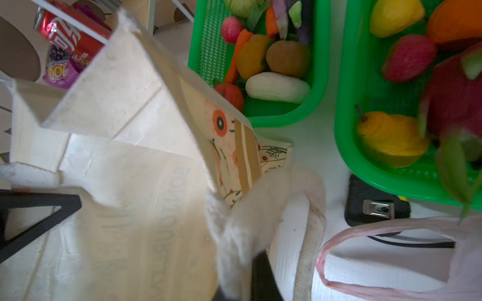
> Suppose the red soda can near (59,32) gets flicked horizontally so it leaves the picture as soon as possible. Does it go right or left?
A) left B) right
A
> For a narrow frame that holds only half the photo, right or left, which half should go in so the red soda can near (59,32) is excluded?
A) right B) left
A
